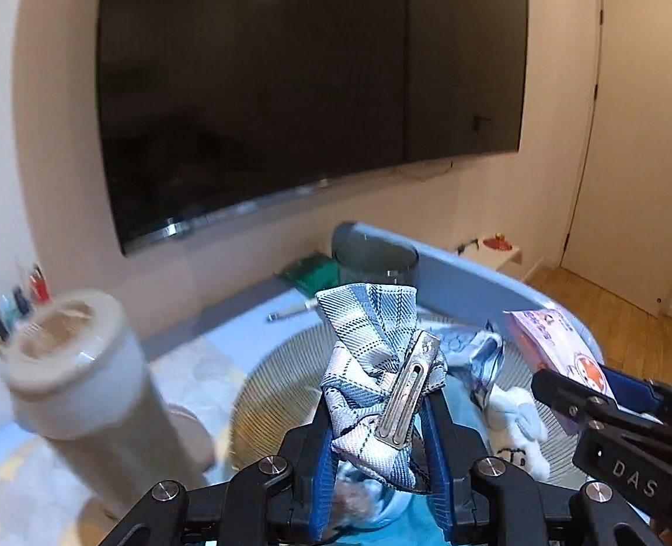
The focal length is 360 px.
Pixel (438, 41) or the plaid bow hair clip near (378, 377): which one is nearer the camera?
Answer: plaid bow hair clip near (378, 377)
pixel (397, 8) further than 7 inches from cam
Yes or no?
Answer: yes
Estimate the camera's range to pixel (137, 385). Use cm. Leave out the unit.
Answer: 13.1
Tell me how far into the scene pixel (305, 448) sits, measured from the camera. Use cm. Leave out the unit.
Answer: 8.6
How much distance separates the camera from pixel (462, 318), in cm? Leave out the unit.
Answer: 45.5
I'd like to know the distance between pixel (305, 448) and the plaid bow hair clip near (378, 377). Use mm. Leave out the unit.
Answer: 38
